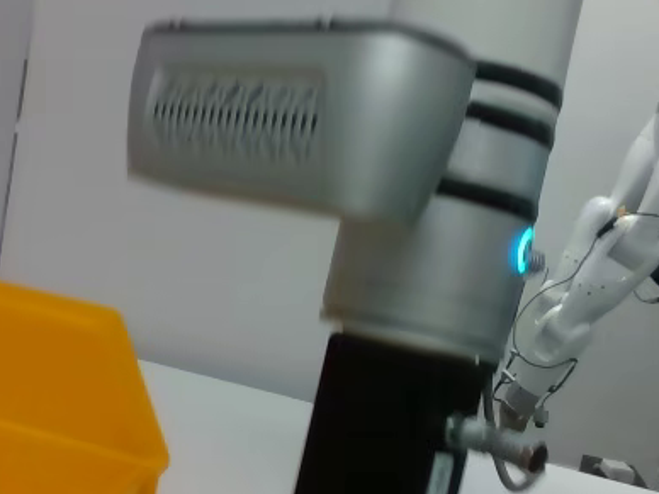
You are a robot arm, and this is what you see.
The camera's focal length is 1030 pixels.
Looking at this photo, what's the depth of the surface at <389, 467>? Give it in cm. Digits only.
32.7

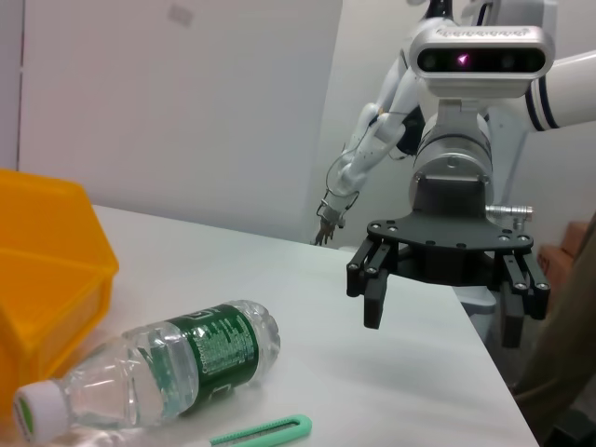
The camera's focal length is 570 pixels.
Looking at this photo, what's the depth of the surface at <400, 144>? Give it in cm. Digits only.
199.0

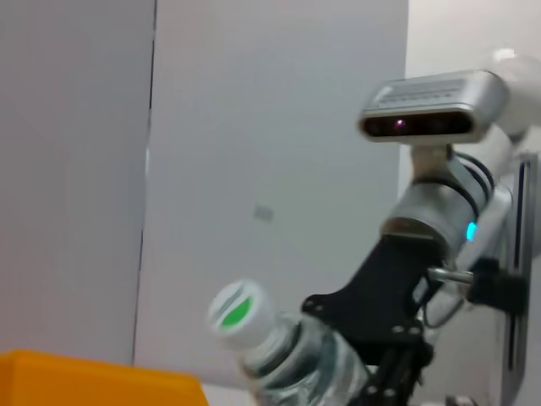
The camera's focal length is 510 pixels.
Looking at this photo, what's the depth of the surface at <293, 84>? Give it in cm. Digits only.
81.2

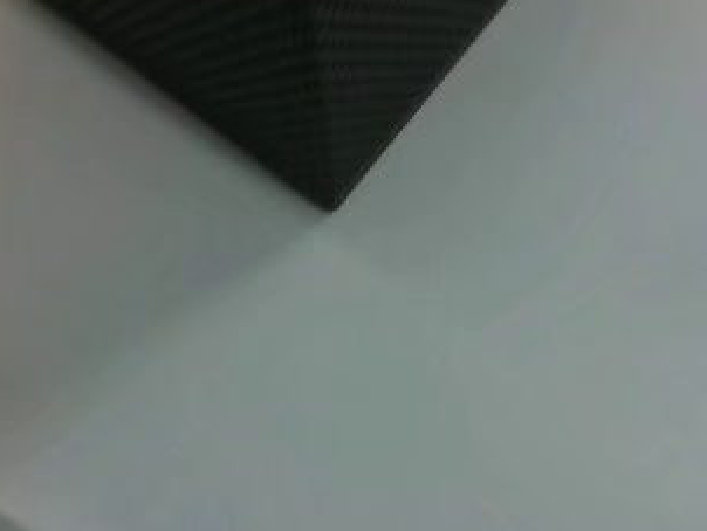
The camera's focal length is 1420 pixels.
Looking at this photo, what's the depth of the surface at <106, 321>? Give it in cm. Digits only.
23.2

